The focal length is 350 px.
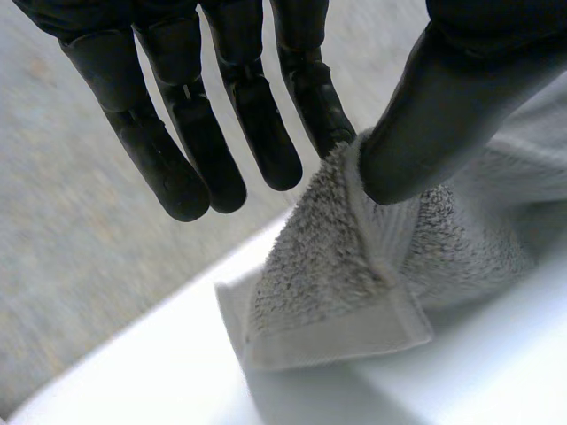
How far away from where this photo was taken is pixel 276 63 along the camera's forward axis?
2.179ft

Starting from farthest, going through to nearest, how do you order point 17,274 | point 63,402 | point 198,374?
point 17,274 → point 63,402 → point 198,374

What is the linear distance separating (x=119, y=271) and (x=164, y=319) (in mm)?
127

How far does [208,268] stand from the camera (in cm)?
61.6

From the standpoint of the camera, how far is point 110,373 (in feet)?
1.395

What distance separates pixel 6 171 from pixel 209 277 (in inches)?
13.07

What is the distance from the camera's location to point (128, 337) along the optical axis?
1.687ft

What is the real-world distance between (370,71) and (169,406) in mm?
727

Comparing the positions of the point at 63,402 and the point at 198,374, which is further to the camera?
the point at 63,402

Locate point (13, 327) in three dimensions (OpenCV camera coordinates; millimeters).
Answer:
(-397, 164, 506)

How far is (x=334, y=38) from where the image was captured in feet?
2.353

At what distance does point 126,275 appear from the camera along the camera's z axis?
565 millimetres

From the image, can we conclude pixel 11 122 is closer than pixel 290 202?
Yes

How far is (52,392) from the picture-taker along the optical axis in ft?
1.577

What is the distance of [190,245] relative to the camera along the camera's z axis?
60.6 cm

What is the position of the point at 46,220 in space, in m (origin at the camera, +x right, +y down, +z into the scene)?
(-0.357, 0.008, 0.518)

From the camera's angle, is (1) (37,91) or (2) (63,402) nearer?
(2) (63,402)

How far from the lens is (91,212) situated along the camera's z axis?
21.34 inches

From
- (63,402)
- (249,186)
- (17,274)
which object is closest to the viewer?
(63,402)

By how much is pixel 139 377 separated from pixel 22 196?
0.334 meters

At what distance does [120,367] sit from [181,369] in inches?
5.56

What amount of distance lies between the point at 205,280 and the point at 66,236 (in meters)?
0.220

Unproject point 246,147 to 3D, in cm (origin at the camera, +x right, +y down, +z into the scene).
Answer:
(-7.0, -12.6, 64.5)
